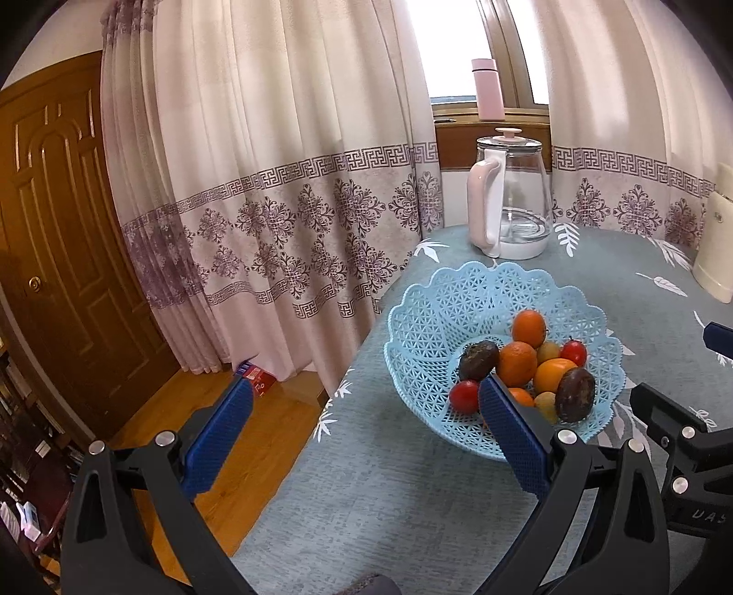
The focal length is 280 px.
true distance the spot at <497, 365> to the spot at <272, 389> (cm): 121.2
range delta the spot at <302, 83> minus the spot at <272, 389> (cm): -71.8
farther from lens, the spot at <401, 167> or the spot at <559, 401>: spot at <401, 167>
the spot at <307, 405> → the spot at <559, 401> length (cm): 111.2
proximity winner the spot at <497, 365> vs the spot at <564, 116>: spot at <497, 365>
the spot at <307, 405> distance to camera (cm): 113.0
